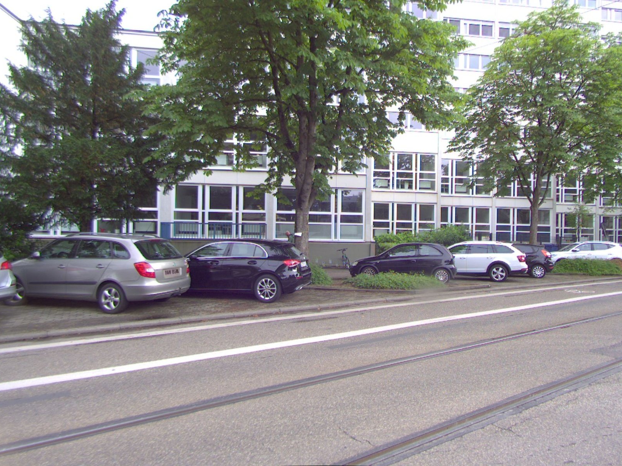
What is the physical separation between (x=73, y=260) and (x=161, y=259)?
1.72m

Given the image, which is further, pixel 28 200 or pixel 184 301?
pixel 28 200

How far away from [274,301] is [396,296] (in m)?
3.28

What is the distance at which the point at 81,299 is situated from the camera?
8624 millimetres

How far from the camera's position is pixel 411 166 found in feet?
95.9

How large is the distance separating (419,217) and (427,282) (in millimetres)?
18995

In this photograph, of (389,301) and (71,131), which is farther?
(71,131)

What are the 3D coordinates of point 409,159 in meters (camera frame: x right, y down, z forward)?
(7.60, -5.48, 29.17)

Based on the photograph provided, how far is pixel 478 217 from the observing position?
33.1 metres

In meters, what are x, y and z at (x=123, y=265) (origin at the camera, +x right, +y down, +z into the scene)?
(-3.58, 0.59, 7.50)

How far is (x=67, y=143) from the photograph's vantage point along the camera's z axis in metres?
11.1

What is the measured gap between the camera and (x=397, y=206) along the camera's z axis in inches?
1361

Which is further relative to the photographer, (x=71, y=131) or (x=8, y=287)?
(x=71, y=131)

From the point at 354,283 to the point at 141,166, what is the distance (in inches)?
302

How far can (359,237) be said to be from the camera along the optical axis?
21.8m

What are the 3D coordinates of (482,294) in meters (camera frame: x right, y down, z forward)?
(4.65, 1.61, 10.14)

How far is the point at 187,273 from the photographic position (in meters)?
8.83

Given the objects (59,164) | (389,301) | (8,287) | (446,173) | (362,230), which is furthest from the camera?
(446,173)

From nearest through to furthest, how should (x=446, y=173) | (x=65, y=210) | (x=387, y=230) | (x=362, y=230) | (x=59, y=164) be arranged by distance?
(x=59, y=164)
(x=65, y=210)
(x=362, y=230)
(x=387, y=230)
(x=446, y=173)

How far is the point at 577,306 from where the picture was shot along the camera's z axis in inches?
321

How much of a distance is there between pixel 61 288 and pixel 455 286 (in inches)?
395

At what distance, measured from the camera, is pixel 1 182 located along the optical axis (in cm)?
1136

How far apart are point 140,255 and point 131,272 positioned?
1.13ft
